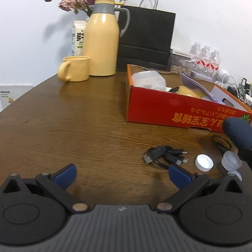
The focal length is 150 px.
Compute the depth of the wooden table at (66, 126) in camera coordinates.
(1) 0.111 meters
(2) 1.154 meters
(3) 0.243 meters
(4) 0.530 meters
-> 3
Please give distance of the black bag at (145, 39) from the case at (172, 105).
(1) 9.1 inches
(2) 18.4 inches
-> 2
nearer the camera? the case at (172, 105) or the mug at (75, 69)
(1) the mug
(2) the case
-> 2
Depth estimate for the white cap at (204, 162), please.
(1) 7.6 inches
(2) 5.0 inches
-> 1
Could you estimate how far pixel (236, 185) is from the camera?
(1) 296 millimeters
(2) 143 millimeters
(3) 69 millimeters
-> 3
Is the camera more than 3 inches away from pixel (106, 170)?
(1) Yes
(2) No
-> 1
